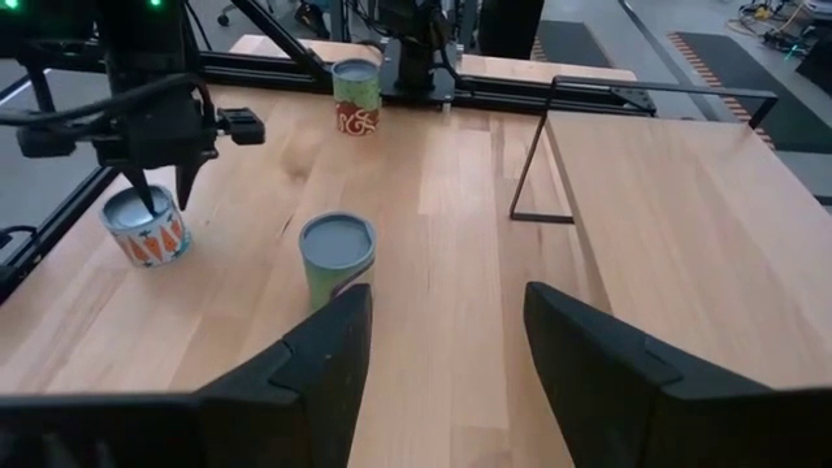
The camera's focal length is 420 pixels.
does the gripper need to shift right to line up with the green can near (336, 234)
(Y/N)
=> N
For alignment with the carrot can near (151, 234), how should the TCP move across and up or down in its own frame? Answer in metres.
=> left by 0.265 metres, down by 0.089 metres
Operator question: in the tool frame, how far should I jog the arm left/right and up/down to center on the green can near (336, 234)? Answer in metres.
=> left by 0.079 metres, down by 0.074 metres
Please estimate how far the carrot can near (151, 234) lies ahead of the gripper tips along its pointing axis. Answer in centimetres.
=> approximately 27.9 centimetres
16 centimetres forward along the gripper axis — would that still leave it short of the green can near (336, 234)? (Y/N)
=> Y
